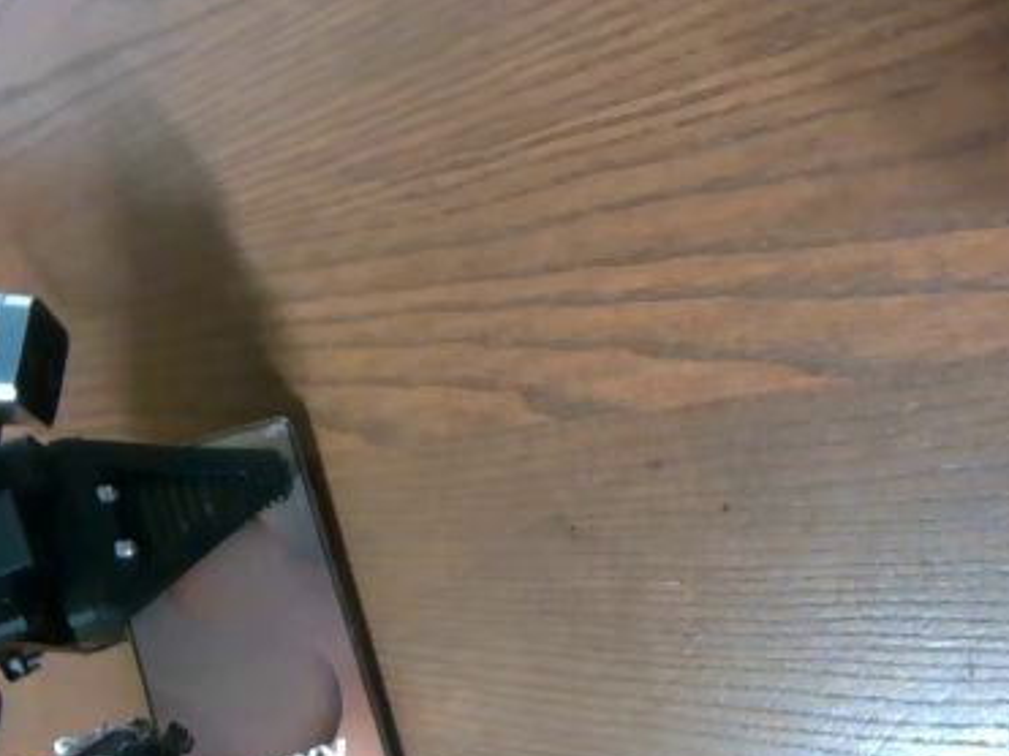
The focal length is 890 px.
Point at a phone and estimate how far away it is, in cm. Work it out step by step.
Location: (251, 637)
Opposite edges: (146, 684), (360, 622)
Apparent size = sqrt((360 - 146)^2 + (684 - 622)^2) = 223 px
Physical size ≈ 8.8 cm
Depth = focal length * physical size / apparent size = 890 * 8.8 / 223 = 35.1 cm
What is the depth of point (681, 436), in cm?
25.5
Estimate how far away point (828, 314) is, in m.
0.228
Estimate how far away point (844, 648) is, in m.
0.230
